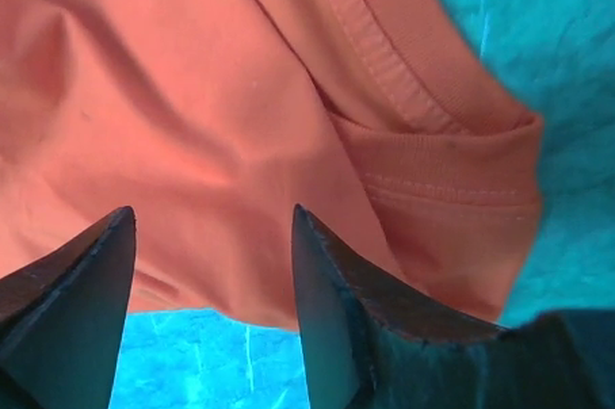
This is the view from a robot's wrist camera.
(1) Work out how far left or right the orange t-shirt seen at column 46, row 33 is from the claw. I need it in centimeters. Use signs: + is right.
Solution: -6.0
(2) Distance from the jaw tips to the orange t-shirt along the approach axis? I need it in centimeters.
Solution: 7.1
